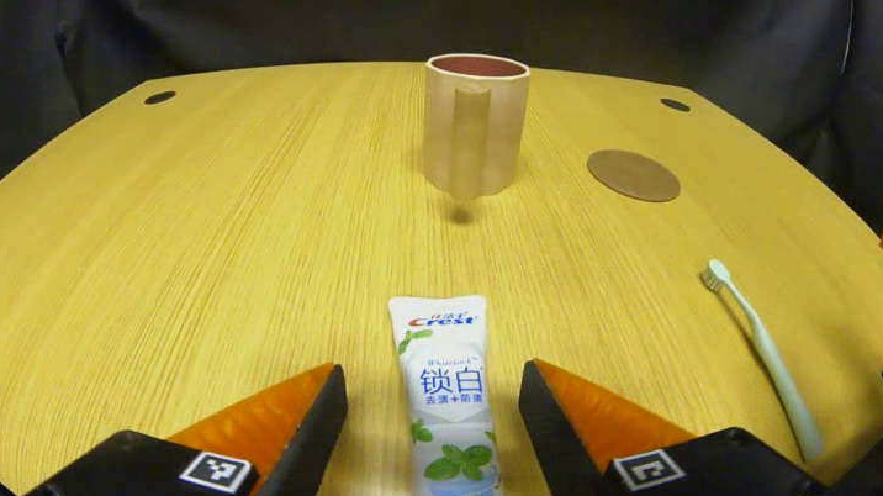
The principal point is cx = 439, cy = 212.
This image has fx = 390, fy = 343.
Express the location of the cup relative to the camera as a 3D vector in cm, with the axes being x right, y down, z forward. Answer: (2.4, -9.2, 23.3)
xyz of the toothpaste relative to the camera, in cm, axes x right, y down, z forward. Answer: (0.0, 6.0, 18.1)
